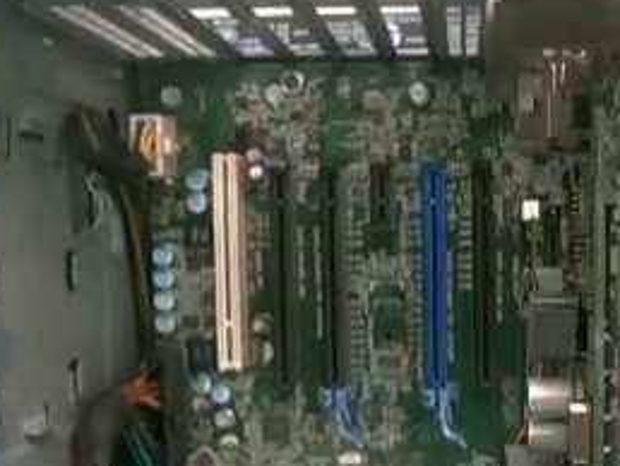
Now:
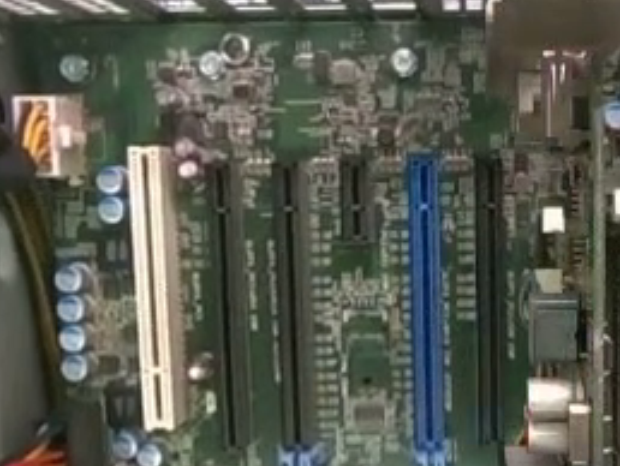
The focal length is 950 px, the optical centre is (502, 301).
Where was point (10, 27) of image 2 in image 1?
[126, 66]
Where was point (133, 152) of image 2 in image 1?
[216, 158]
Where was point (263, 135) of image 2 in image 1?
[312, 147]
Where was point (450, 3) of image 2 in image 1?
[454, 49]
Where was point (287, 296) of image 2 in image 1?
[328, 270]
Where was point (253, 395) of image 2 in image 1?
[300, 346]
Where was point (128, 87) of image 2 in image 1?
[211, 111]
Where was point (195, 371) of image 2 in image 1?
[257, 325]
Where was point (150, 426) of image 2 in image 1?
[222, 366]
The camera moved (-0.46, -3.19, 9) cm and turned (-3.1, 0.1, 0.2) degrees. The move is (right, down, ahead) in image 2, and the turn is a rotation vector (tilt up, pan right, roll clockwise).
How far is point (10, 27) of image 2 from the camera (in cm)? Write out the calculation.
Same point in image 1: (126, 66)
Lens distortion: small
With the camera's turn undone = (126, 66) rotated by (3.1, -0.1, -0.2) degrees = (117, 12)
Parallax in x = 117 - 10 = 107 px
Pixels from centre = 117 - 502 = -385 px
Depth = (focal length * move right - pixels from centre * move ahead) / parallax = (950 * (-0.46) - (-385) * 9) / 107 = (-437 - (-3465)) / 107 = 3028 / 107 = 28.3 cm
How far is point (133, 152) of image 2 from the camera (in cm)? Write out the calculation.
Same point in image 1: (216, 158)
Lens distortion: small
With the camera's turn undone = (216, 158) rotated by (3.1, -0.1, -0.2) degrees = (211, 106)
Parallax in x = 211 - 133 = 78 px
Pixels from centre = 211 - 502 = -291 px
Depth = (focal length * move right - pixels from centre * move ahead) / parallax = (950 * (-0.46) - (-291) * 9) / 78 = (-437 - (-2619)) / 78 = 2182 / 78 = 28.0 cm
